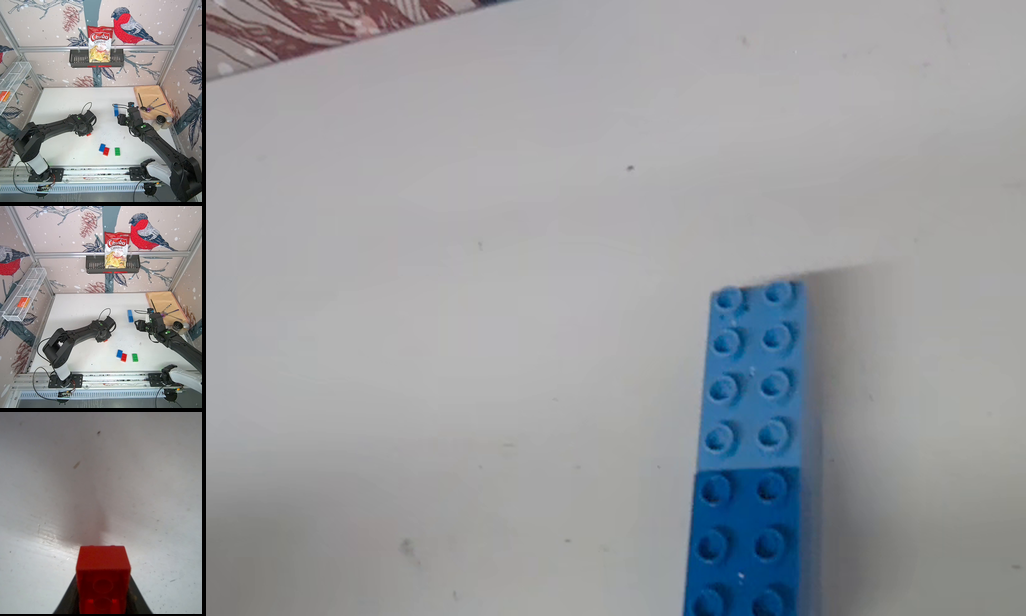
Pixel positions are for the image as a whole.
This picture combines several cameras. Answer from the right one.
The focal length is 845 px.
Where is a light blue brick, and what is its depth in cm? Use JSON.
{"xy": [759, 371], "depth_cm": 23.6}
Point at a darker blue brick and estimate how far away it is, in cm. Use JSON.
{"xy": [749, 560], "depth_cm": 21.9}
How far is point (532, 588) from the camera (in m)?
0.273
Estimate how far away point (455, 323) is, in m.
0.324
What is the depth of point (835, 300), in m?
0.274
